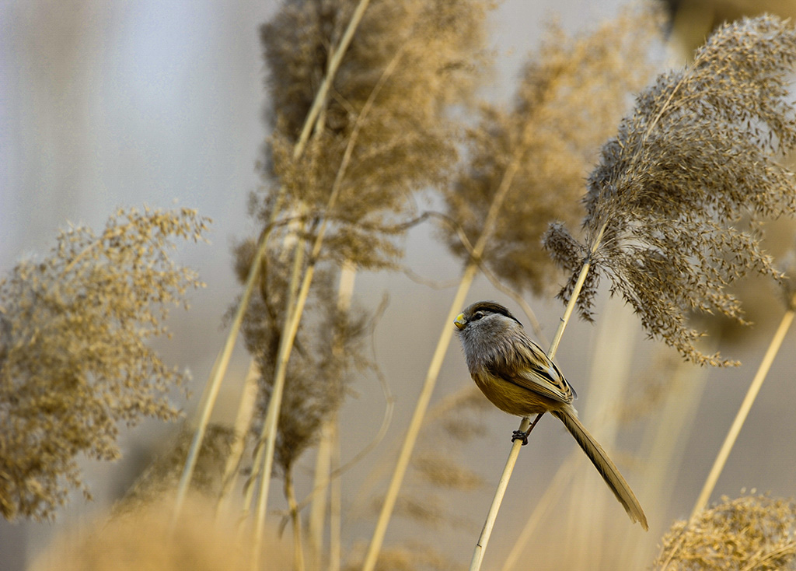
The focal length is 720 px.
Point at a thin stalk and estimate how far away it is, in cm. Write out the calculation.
Position in the image: (276, 401)
Endpoints: (253, 569), (319, 234)
Span in pixels = sqrt((319 - 253)^2 + (569 - 234)^2) = 341 px
True span ≈ 26.5 cm
Distance from the camera = focal length * true span / span in pixels = 720 * 26.5 / 341 = 56.0 cm
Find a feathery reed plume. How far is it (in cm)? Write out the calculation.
Position in the image: (173, 466)
Endpoints: (113, 509), (234, 437)
Span in pixels = sqrt((234 - 113)^2 + (509 - 437)^2) = 141 px
True span ≈ 12.3 cm
Distance from the camera = focal length * true span / span in pixels = 720 * 12.3 / 141 = 62.8 cm
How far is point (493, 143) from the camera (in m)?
0.701
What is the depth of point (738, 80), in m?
0.402
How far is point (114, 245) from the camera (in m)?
0.486
